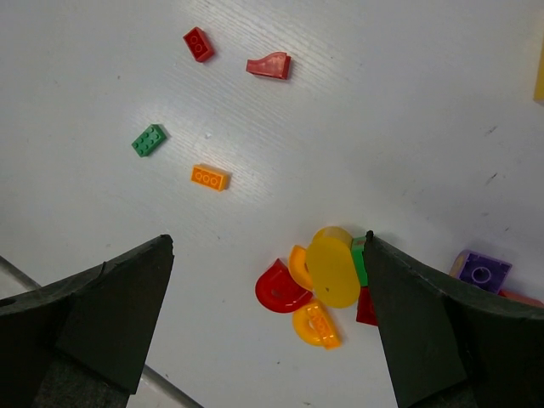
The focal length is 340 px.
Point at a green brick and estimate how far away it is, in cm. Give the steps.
Position in the image: (154, 136)
Edge pixels: (137, 152), (161, 129)
Span in the image = sqrt((161 - 137)^2 + (152 - 129)^2) = 33 px
Physical span ≈ 3.3 cm
Distance from the camera = focal length * physical span / span in the image = 340 * 3.3 / 33 = 34.0 cm
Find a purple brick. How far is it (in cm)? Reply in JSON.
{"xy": [482, 271], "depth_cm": 25.4}
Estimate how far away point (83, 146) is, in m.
0.35
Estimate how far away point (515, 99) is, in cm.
24.2
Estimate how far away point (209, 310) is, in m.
0.35
